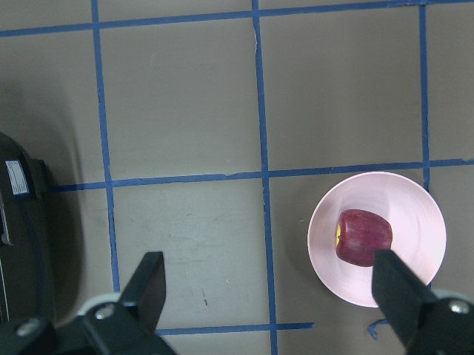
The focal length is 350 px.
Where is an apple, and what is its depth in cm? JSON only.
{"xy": [363, 237], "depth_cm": 44.8}
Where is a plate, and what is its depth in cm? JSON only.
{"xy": [415, 208], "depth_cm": 51.2}
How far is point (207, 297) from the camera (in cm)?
53.8
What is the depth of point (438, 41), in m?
0.506
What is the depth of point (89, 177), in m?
0.531
